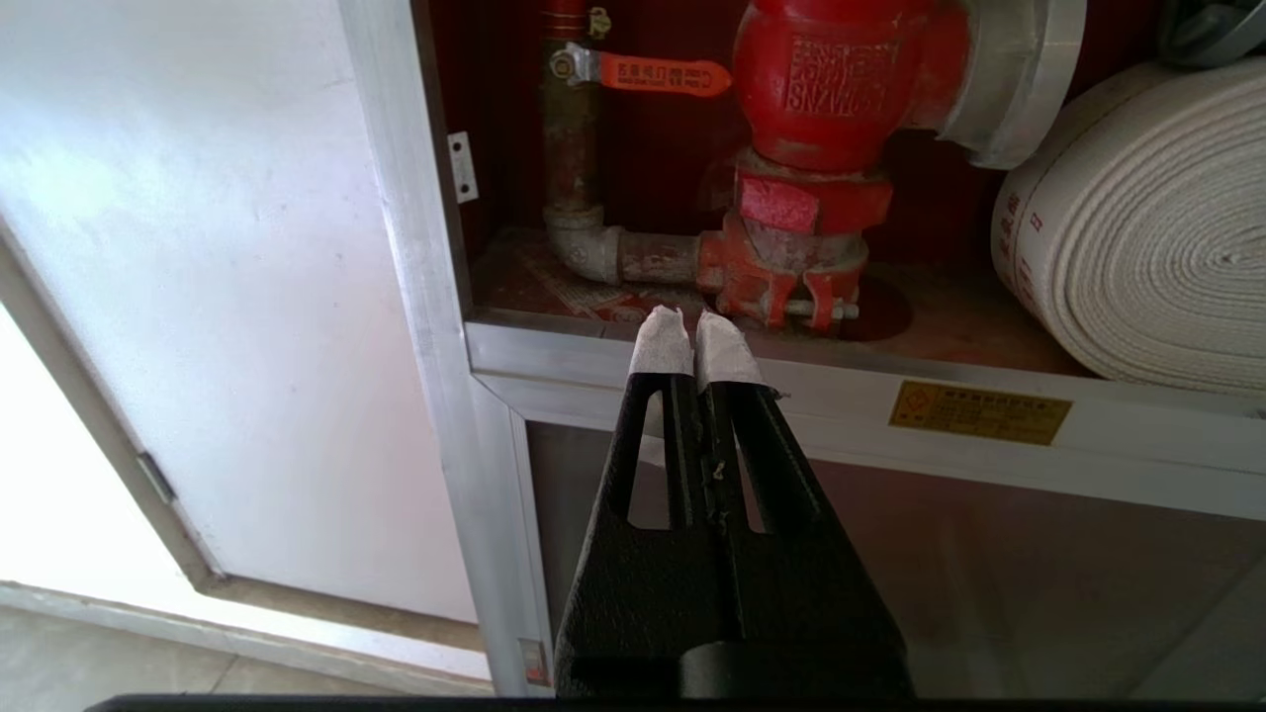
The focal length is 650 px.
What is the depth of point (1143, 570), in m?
0.418
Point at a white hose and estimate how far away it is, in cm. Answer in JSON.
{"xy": [1131, 204], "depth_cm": 33.0}
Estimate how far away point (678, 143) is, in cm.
48.3
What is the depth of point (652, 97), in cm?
46.7
